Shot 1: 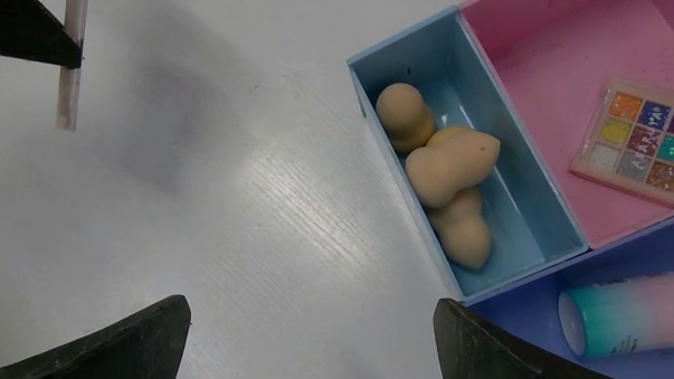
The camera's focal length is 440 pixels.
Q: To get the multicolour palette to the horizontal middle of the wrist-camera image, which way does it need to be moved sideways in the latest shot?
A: Left.
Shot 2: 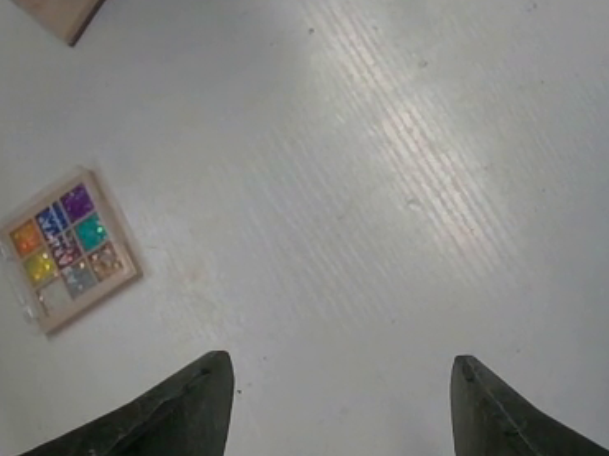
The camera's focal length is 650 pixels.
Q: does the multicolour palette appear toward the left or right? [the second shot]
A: Left.
